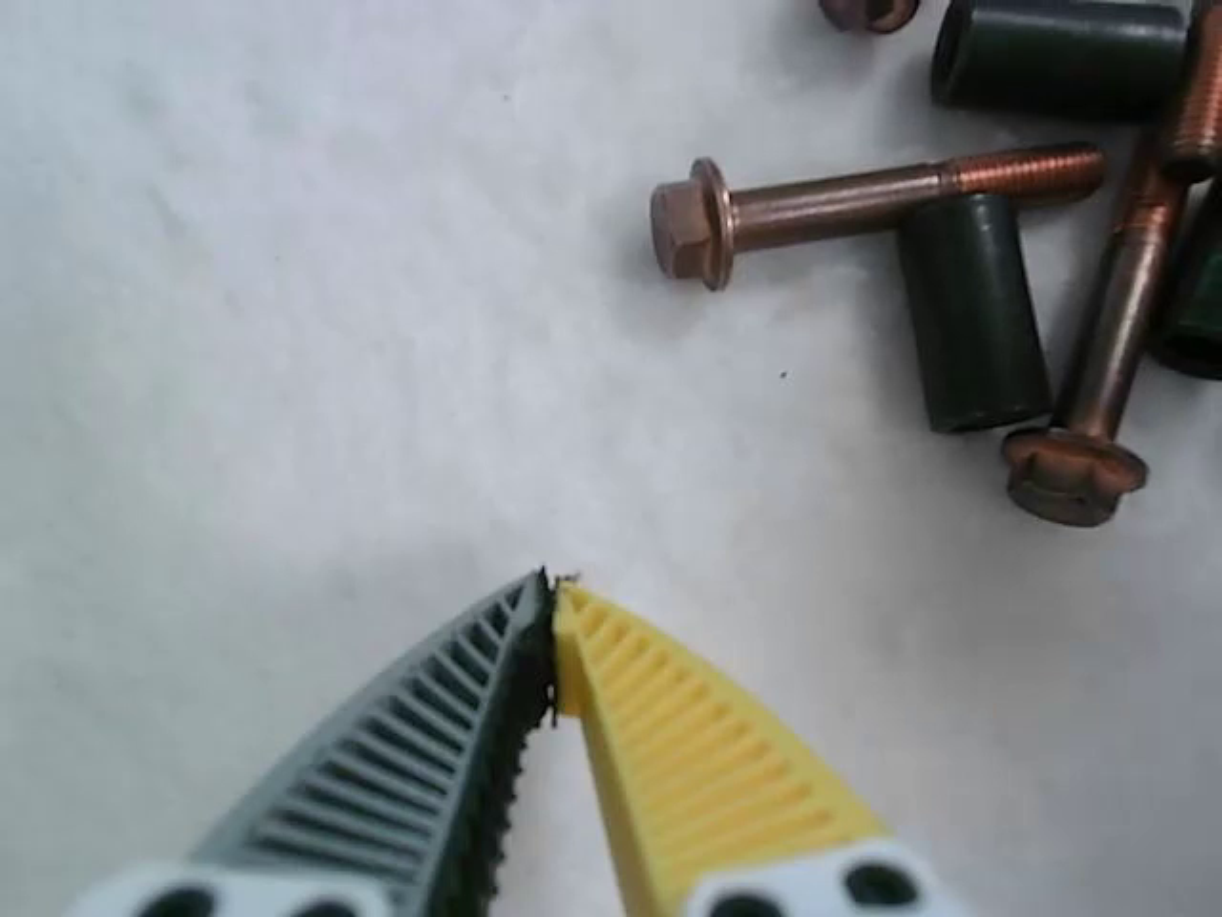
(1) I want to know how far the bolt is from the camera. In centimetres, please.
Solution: About 15.5 centimeters.
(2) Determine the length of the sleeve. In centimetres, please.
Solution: About 4.1 centimeters.
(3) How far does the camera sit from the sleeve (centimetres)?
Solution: About 14.8 centimeters.
